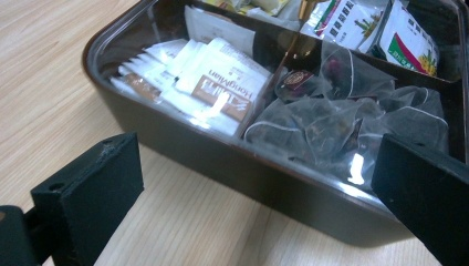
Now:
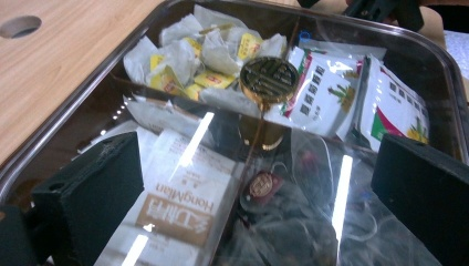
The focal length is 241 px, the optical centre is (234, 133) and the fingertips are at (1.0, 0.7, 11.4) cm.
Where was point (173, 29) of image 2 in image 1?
out of view
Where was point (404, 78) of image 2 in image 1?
[421, 22]
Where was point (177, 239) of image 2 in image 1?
[222, 112]
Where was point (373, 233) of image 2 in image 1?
[381, 115]
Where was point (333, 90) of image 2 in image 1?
[359, 22]
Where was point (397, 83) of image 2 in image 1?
[415, 23]
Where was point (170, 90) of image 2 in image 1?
[224, 7]
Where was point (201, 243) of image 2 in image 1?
[241, 119]
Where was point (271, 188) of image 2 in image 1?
[302, 79]
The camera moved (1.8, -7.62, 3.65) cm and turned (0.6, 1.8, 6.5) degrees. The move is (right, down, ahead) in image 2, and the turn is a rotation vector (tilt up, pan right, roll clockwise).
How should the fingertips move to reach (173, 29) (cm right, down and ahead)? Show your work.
In image 1: out of view, so can't triangulate
Depth ≈ 22.6 cm
Right of the camera = (x - centre x) × depth / focal length = (173 - 234) × 22.6 / 241 = -5.7 cm
Down from the camera = (y - centre y) × depth / focal length = (29 - 133) × 22.6 / 241 = -9.8 cm
Offset = (right, down, depth) - fingertips = (-5.7, -9.8, 22.6) - (1.0, 0.7, 11.4) = (-6.7, -10.5, 11.2) cm
Would closing now pinch that exact spot? no
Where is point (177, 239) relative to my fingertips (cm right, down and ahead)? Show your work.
In image 1: (222, 112)
Lens distortion: small
Without the rotation = (222, 112) rotated by (-0.6, -1.8, -6.5) degrees = (212, 116)
Parallax in y = 116 - 239 = -123 px
Pixels from centre = 116 - 133 = -17 px
Depth = (focal length × move down - pixels from centre × move ahead) / parallax = (241 × (-7.62) - (-17) × 3.65) / (-123) = (-1836.42 - (-62.05)) / (-123) = -1774.37 / (-123) = 14.4 cm
Right of the camera = (x - centre x) × depth / focal length = (177 - 234) × 14.4 / 241 = -3.4 cm
Down from the camera = (y - centre y) × depth / focal length = (239 - 133) × 14.4 / 241 = 6.3 cm
Offset = (right, down, depth) - fingertips = (-3.4, 6.3, 14.4) - (1.0, 0.7, 11.4) = (-4.4, 5.6, 3.0) cm
Would closing now pinch that exact spot? no
